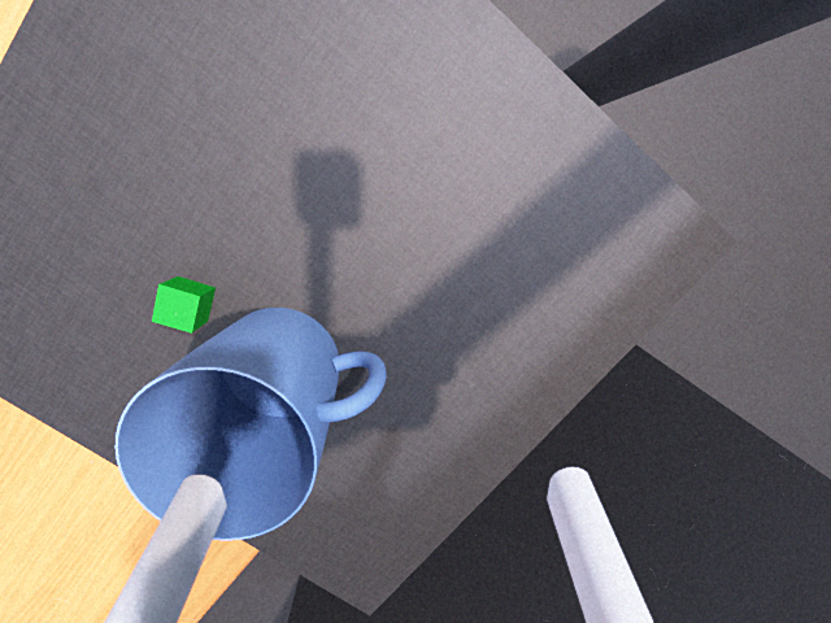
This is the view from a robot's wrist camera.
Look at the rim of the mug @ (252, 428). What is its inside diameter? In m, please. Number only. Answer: 0.09
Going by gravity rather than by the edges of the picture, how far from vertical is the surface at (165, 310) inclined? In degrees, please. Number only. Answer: 90
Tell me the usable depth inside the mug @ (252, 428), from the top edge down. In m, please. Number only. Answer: 0.11
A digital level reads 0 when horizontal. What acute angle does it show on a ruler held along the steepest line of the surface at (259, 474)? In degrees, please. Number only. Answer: 88
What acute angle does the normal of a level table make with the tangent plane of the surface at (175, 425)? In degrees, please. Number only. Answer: 2
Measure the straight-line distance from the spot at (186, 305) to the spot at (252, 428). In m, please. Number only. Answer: 0.09
